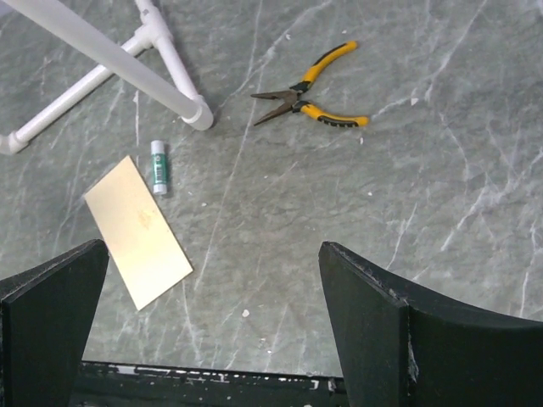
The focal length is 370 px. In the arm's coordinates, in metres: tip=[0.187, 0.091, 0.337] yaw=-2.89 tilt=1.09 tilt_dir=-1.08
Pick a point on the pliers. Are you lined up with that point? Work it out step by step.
Pliers: at (293, 105)
Spot straight below the gripper: (339, 259)
Offset right in the picture ≈ -0.046 m
Offset up in the picture ≈ 0.202 m
Picture right, in the arm's axes = (cos(yaw), sin(yaw)) = (cos(-2.89), sin(-2.89)) = (-0.969, -0.249)
Picture up, in the arm's axes = (-sin(yaw), cos(yaw)) = (0.249, -0.969)
Move = offset right × picture right + offset up × picture up = -0.046 × (-0.969, -0.249) + 0.202 × (0.249, -0.969) = (0.095, -0.184) m
Goal = tip + move = (0.187, 0.091) + (0.095, -0.184) = (0.282, -0.093) m
Length of the move = √(0.095² + (-0.184)²) = 0.207 m
Lined up (within 0.02 m)? 0.207 ≥ 0.02, so no
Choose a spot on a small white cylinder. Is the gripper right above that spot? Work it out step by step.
Small white cylinder: at (156, 144)
Spot straight below the gripper: (339, 259)
Offset right in the picture ≈ -0.257 m
Offset up in the picture ≈ 0.176 m
Picture right, in the arm's axes = (cos(yaw), sin(yaw)) = (cos(-2.89), sin(-2.89)) = (-0.969, -0.249)
Picture up, in the arm's axes = (-sin(yaw), cos(yaw)) = (0.249, -0.969)
Move = offset right × picture right + offset up × picture up = -0.257 × (-0.969, -0.249) + 0.176 × (0.249, -0.969) = (0.293, -0.107) m
Goal = tip + move = (0.187, 0.091) + (0.293, -0.107) = (0.480, -0.016) m
Length of the move = √(0.293² + (-0.107)²) = 0.312 m
Lined up (within 0.02 m)? 0.312 ≥ 0.02, so no
